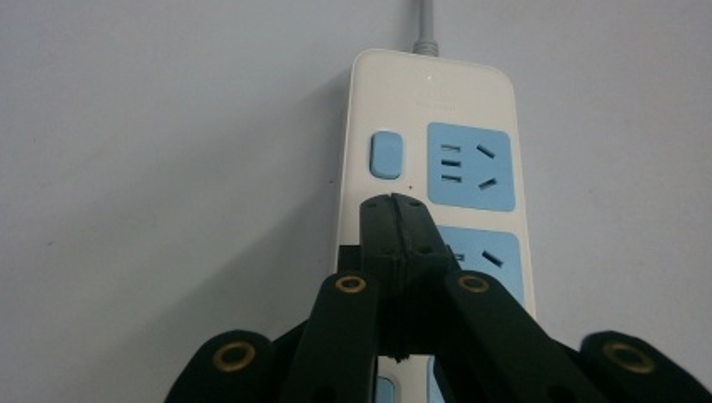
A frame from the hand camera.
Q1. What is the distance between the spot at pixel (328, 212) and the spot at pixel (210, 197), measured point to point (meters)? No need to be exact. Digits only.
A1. 0.05

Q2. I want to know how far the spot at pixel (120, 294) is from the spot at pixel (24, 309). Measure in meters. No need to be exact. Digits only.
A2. 0.03

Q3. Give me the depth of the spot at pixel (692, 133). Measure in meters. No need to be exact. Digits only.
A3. 0.20

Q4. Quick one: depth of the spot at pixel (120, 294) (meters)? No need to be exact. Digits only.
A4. 0.14

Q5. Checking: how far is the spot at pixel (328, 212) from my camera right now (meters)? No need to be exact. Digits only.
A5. 0.16

